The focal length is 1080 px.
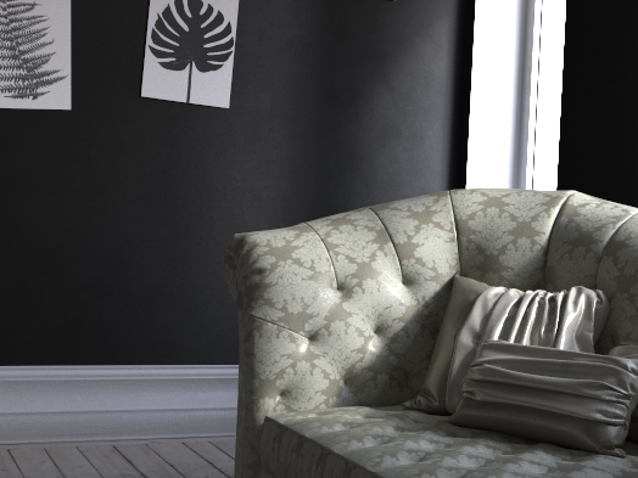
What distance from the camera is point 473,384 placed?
2818mm

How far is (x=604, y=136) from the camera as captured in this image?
4.36m

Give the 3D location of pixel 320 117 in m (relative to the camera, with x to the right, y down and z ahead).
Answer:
(0.01, -0.59, 5.25)

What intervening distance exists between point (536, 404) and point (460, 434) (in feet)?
0.84

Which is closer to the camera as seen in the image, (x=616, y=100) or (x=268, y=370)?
(x=268, y=370)

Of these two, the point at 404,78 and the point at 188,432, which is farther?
the point at 404,78

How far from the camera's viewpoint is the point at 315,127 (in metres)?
5.24

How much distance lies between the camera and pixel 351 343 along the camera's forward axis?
326cm

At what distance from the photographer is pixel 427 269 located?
3.37 m

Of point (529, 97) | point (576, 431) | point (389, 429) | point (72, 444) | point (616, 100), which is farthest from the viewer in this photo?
point (529, 97)

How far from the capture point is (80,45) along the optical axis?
4.84 meters

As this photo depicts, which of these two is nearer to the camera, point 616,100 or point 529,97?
point 616,100

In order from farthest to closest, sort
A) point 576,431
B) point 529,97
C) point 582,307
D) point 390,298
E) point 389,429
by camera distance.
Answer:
point 529,97
point 390,298
point 582,307
point 389,429
point 576,431

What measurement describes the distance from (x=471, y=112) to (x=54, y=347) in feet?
7.53

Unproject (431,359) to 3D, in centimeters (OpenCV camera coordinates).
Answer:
(33, 36, 318)

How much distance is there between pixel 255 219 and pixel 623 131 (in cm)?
180

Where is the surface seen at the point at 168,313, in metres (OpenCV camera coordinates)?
(-0.67, 0.34, 5.00)

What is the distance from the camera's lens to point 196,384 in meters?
5.03

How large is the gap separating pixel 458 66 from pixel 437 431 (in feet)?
10.2

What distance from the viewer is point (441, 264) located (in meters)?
3.38

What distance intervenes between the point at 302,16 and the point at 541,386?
3012 millimetres

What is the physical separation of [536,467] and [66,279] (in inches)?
116

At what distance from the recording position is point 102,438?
4.87 metres
